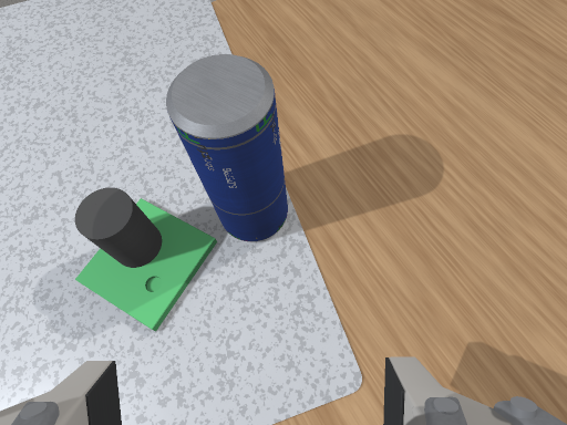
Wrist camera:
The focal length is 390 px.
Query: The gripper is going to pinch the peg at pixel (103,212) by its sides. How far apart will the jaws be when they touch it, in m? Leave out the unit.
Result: 0.04
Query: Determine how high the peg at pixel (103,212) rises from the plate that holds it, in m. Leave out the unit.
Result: 0.05
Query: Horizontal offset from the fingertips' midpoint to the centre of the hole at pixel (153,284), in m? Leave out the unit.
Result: 0.12
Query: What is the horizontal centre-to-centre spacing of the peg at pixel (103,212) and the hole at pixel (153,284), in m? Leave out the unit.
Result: 0.03
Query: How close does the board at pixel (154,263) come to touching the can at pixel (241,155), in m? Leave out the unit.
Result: 0.01
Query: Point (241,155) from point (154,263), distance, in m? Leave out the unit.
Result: 0.13
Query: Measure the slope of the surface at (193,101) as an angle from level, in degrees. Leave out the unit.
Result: 0
